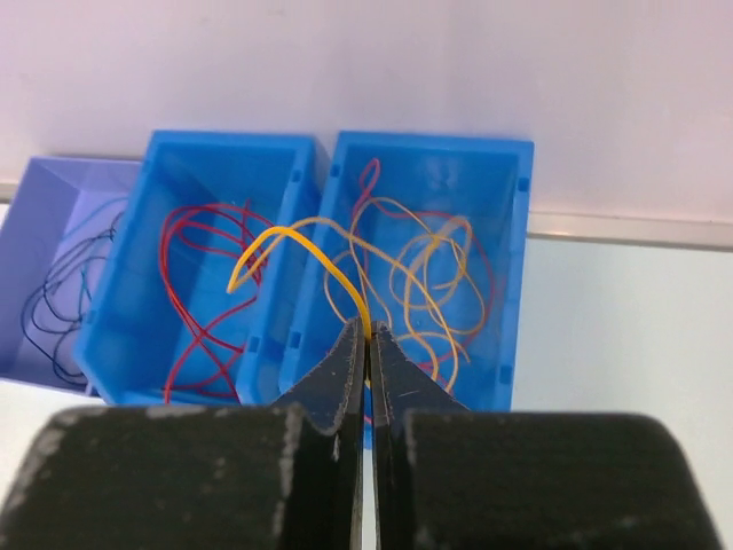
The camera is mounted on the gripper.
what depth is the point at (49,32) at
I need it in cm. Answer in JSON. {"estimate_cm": 29.9}
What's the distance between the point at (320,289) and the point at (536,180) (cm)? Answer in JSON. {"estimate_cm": 21.2}
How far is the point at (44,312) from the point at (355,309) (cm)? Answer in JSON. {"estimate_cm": 34.6}
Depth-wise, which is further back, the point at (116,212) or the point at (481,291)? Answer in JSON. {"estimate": "point at (116,212)"}
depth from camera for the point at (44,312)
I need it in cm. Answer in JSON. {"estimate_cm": 47.8}
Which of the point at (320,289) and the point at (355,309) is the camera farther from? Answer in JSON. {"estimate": "point at (355,309)"}
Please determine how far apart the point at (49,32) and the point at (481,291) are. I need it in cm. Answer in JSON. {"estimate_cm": 38.0}
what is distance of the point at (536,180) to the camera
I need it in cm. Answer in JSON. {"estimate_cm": 38.8}
